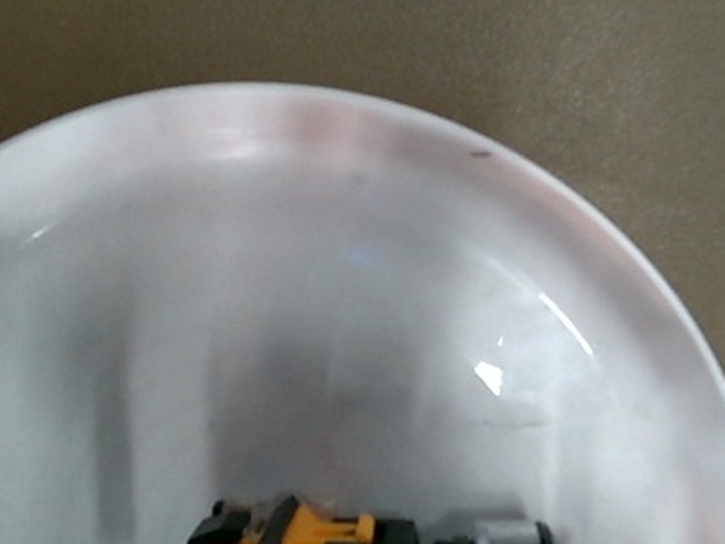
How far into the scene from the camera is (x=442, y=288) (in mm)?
150

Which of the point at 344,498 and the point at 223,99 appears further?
the point at 344,498

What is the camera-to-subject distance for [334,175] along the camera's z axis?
0.144 m

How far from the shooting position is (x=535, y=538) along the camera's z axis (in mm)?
140

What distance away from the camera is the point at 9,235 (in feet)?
0.482

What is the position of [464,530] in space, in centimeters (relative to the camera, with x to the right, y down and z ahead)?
(2.1, 5.3, 15.7)

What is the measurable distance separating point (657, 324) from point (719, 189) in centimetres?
3.4

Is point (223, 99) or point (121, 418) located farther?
point (121, 418)

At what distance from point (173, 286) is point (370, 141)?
48 mm

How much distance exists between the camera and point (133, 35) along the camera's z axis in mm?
152

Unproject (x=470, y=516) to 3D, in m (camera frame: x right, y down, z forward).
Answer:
(0.022, 0.050, 0.156)

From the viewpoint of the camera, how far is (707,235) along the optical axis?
0.501 ft

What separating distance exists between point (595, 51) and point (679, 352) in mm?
60

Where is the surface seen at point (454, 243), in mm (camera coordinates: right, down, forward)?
(18, -5, 147)

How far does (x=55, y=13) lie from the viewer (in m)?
0.152

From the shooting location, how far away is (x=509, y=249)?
5.73 inches

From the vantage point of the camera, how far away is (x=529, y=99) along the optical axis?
15.1cm

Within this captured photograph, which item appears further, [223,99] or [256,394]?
[256,394]

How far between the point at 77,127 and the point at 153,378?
5.0cm

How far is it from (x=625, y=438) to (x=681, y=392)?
1.6cm

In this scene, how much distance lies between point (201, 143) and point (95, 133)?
0.059ft
